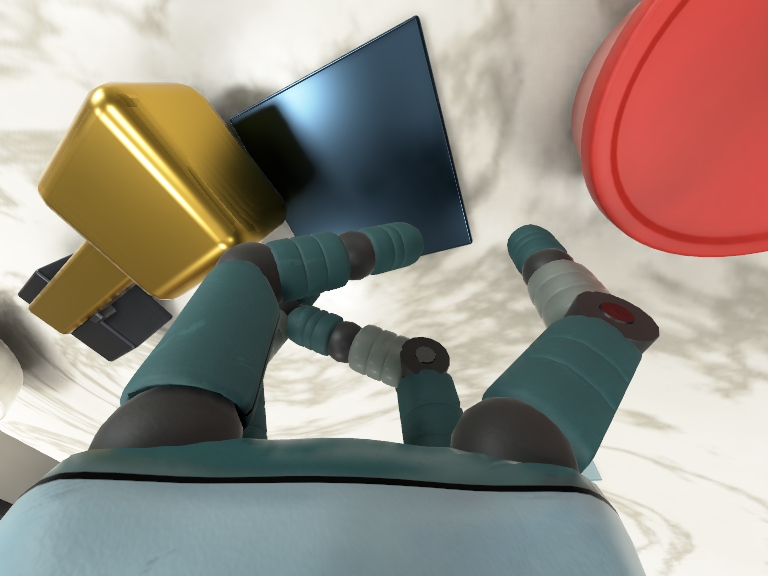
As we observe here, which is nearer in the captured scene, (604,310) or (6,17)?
(604,310)

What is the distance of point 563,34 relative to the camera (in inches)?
4.41

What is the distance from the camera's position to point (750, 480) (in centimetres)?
23.4

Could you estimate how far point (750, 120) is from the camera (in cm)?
7.7

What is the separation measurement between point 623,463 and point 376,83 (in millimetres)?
346

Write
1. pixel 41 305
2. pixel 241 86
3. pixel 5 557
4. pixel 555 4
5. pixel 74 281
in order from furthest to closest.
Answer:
pixel 41 305 > pixel 74 281 > pixel 241 86 > pixel 555 4 > pixel 5 557

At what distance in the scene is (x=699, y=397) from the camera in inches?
7.75

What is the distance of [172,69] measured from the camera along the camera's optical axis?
0.146 meters

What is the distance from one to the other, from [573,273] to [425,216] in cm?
9.0

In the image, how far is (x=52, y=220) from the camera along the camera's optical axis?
22.2 cm

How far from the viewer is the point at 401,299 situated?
0.654ft

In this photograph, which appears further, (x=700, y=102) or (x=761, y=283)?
(x=761, y=283)

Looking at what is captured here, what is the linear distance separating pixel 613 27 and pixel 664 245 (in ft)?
0.277

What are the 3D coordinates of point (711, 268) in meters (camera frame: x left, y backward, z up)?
(-0.168, -0.149, 0.010)

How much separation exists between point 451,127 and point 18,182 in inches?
11.86

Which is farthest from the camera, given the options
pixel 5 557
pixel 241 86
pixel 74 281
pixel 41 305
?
pixel 41 305

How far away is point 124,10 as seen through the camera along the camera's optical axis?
136mm

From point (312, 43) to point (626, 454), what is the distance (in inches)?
14.29

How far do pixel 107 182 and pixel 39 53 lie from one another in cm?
11.8

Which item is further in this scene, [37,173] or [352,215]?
[37,173]

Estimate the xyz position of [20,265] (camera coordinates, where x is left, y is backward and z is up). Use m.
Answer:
(0.328, -0.262, 0.020)

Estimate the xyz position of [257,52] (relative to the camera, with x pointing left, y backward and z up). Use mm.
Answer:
(59, -135, 109)

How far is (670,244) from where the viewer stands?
0.096 m
